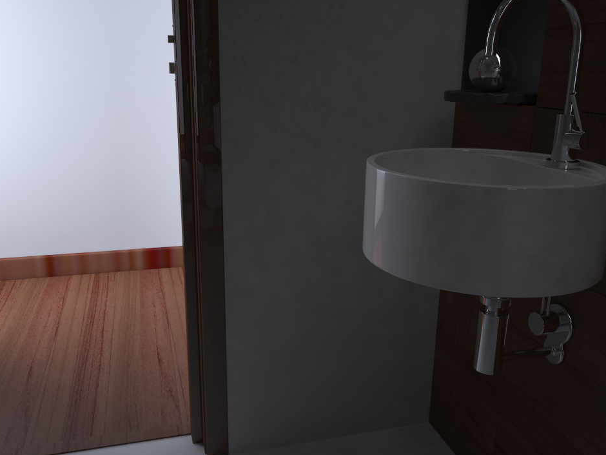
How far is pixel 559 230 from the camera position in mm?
831

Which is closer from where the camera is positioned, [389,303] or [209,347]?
[209,347]

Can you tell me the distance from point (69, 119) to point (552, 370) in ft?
7.72

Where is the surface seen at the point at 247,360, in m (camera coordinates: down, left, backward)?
(0.35, 0.15, -1.51)

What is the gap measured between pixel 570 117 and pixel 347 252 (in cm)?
66

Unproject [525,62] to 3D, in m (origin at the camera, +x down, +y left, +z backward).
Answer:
(-0.40, -0.53, -1.38)

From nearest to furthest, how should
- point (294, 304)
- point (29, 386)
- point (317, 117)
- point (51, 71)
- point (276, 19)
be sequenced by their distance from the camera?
1. point (276, 19)
2. point (317, 117)
3. point (294, 304)
4. point (29, 386)
5. point (51, 71)

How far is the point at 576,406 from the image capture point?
112 cm

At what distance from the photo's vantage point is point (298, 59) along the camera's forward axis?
1335 mm

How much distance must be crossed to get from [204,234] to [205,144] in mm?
217

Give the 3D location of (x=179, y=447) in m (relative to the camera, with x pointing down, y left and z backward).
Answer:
(0.61, 0.35, -1.60)

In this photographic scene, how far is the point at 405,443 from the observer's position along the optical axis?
1631 mm

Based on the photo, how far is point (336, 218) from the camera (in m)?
1.47

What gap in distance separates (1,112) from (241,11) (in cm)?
182

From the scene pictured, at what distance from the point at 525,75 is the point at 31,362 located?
184 centimetres

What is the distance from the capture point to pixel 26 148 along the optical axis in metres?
2.67

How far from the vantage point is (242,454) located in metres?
1.57

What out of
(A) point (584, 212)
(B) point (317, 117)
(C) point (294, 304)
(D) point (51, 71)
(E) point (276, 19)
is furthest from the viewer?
(D) point (51, 71)

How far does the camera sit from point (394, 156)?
1.14 metres

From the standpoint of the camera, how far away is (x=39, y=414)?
5.65ft

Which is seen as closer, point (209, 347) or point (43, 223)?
point (209, 347)

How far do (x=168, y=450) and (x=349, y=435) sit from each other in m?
0.51

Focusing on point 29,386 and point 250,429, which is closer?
point 250,429
